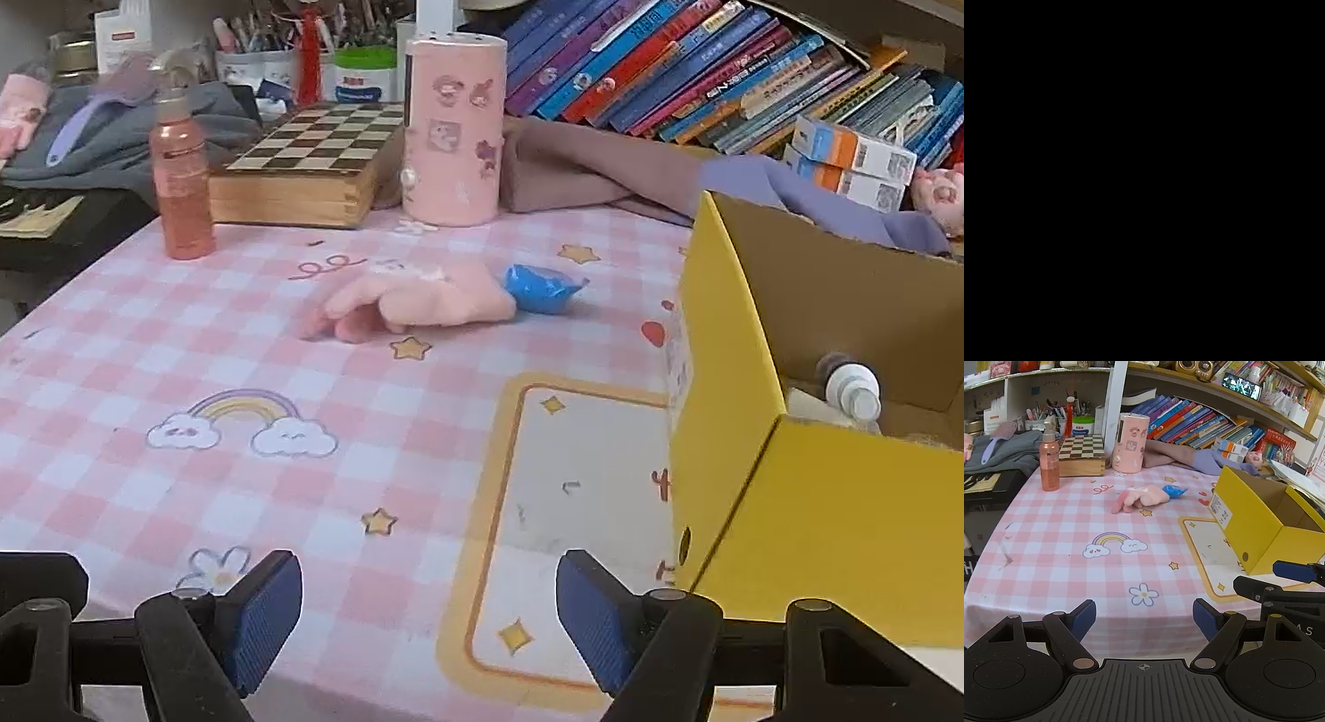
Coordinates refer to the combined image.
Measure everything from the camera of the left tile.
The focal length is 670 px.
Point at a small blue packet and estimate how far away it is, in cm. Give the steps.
Location: (540, 287)
Edge pixels: (503, 284), (573, 298)
Apparent size = √((573 − 503)² + (298 − 284)²) = 71 px
Real size ≈ 4.7 cm
Distance = focal length × real size / apparent size = 670 × 4.7 / 71 = 44.4 cm
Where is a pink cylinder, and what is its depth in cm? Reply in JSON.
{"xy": [450, 129], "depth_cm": 50.5}
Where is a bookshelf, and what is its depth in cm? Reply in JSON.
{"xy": [714, 72], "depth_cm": 62.4}
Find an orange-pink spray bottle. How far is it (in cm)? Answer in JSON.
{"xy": [181, 178], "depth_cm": 46.0}
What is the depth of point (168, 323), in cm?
42.9
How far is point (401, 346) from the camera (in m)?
0.413
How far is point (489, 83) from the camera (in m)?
0.487
